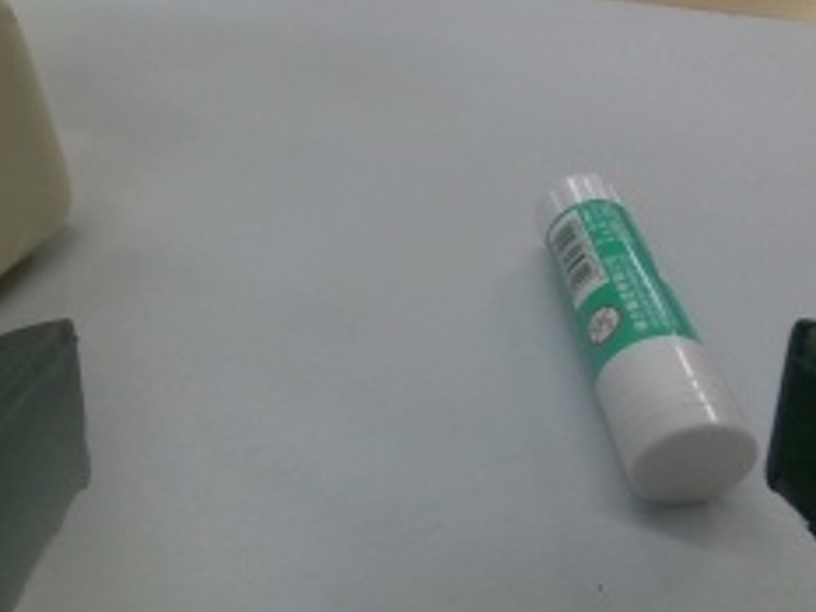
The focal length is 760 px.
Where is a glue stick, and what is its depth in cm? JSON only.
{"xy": [674, 417], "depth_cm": 15.0}
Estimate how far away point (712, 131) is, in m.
0.280
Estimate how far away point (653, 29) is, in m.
0.354
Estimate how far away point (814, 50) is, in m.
0.327
